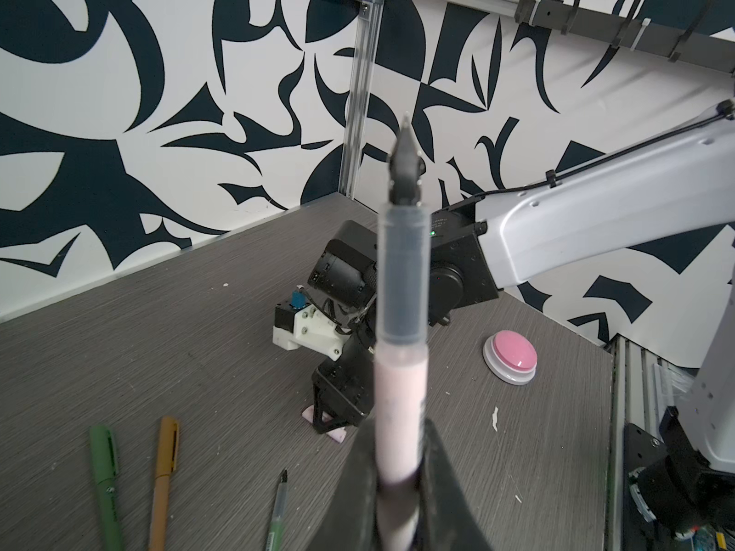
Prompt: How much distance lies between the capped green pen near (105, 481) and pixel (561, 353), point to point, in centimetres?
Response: 63

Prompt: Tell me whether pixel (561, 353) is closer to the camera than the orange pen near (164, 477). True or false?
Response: false

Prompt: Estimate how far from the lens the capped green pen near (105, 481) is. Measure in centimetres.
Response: 32

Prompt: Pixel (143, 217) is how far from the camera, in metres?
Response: 0.53

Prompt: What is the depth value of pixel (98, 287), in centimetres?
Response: 49

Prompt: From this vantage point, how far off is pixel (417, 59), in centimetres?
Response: 63

